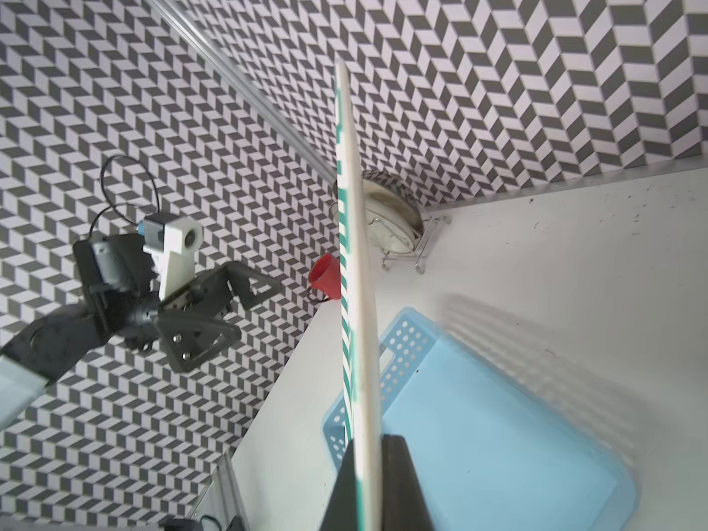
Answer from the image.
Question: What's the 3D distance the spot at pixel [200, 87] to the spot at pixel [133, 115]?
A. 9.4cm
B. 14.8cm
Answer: B

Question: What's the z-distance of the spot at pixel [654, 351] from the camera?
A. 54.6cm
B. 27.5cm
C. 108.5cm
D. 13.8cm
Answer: B

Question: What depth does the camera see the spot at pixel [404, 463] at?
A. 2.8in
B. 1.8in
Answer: A

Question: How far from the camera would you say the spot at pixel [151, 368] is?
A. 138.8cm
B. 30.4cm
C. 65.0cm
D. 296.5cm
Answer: C

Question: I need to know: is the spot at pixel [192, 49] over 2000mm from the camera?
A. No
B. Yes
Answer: A

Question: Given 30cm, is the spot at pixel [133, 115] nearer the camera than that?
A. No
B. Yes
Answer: A

